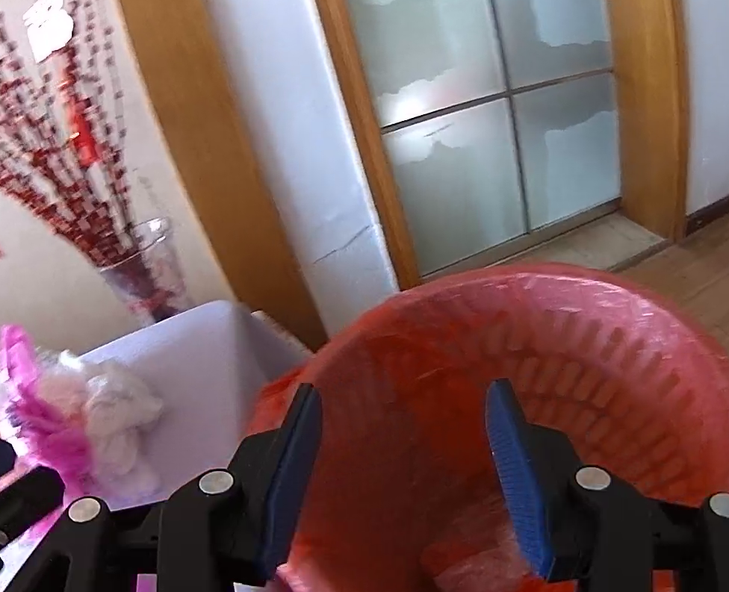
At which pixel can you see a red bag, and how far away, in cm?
(556, 358), 34.9 cm

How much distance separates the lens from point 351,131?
2.956 ft

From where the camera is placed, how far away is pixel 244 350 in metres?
0.387

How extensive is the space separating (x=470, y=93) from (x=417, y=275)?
0.581 m

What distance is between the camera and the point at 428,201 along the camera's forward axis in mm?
1374

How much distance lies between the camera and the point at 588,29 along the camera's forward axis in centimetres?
117.6

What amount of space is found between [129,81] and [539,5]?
1.149 m

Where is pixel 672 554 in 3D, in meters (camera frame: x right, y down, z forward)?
(0.053, 0.047, 0.058)

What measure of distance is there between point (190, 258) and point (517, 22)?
111.4cm

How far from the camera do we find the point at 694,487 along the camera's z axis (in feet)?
0.688

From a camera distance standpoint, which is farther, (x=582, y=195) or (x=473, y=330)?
(x=582, y=195)

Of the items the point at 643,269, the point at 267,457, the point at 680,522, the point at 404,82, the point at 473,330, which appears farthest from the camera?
the point at 643,269

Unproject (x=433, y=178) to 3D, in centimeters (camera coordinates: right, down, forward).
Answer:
(20.4, -35.3, 133.7)

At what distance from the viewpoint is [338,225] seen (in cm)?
101.2

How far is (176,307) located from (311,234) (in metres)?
0.423

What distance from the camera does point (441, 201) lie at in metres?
1.383

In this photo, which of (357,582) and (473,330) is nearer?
(357,582)

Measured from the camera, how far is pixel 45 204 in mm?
470

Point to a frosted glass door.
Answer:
(481, 89)
